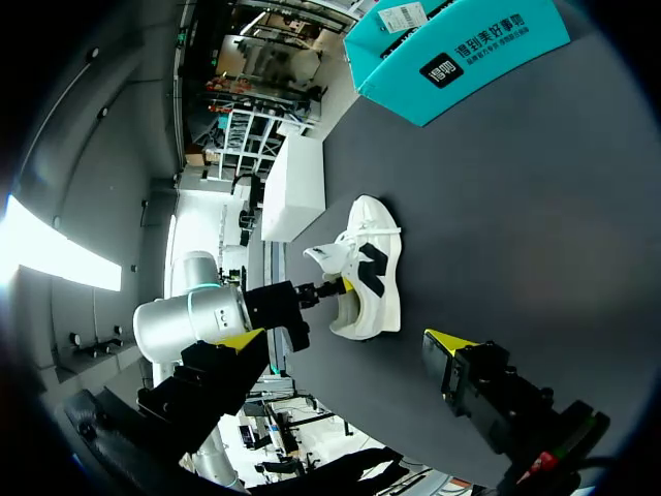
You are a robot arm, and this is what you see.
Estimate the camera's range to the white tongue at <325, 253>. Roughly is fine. 37 centimeters
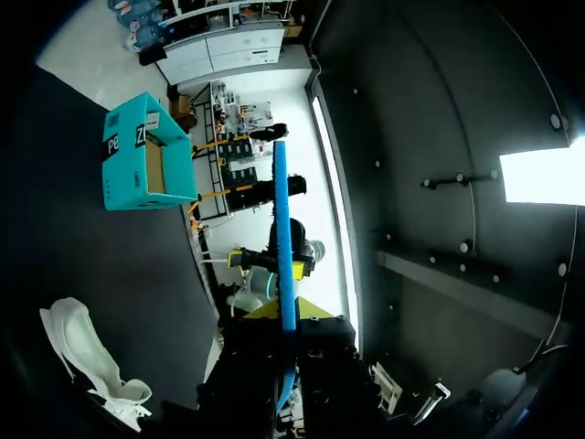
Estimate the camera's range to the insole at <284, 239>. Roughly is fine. 9 centimeters
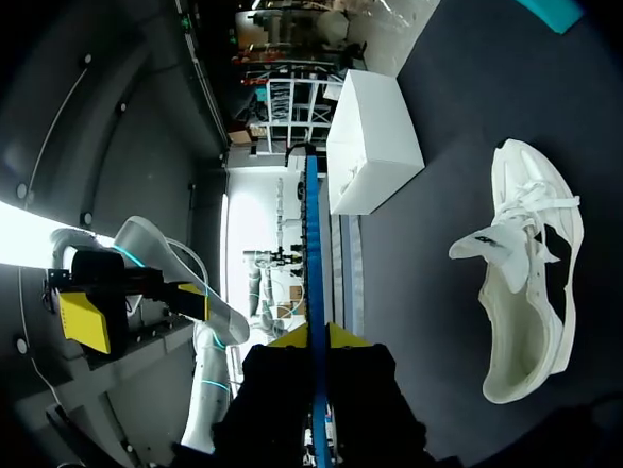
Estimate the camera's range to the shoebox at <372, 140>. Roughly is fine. 42 centimeters
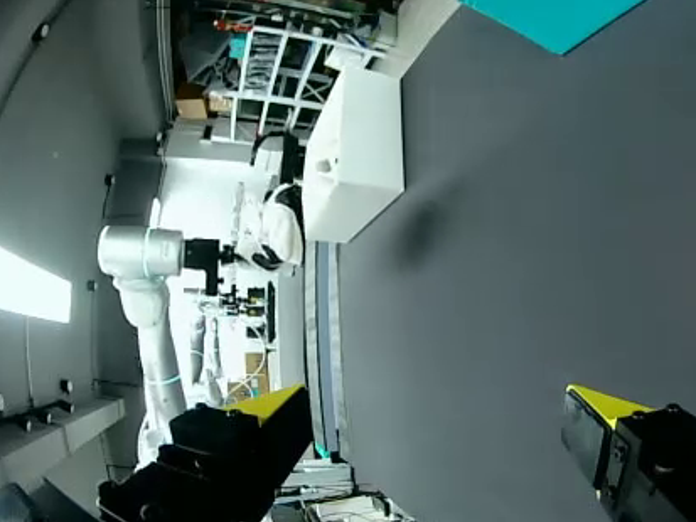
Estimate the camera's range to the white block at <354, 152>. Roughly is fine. 67 centimeters
